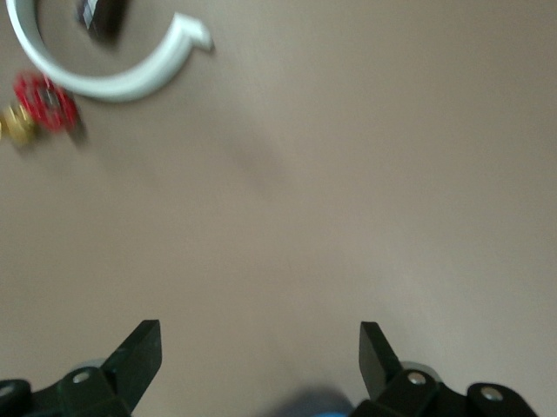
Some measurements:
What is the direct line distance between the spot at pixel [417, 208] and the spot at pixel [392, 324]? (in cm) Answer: about 11.7 centimeters
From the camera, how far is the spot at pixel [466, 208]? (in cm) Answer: about 31.5 centimeters
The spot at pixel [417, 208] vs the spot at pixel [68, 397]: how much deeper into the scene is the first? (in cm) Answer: about 22.2 centimeters
